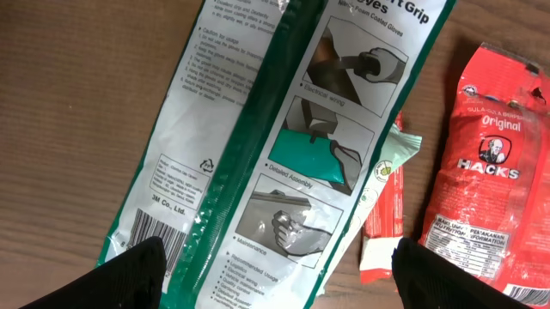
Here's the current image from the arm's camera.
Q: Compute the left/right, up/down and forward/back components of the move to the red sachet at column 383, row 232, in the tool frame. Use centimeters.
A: right by 7.2 centimeters, down by 5.7 centimeters, forward by 7.5 centimeters
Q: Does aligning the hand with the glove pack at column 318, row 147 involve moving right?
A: yes
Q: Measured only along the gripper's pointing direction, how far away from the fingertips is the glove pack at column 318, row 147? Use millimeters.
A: 65 millimeters
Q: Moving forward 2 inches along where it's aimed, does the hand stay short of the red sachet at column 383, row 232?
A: yes
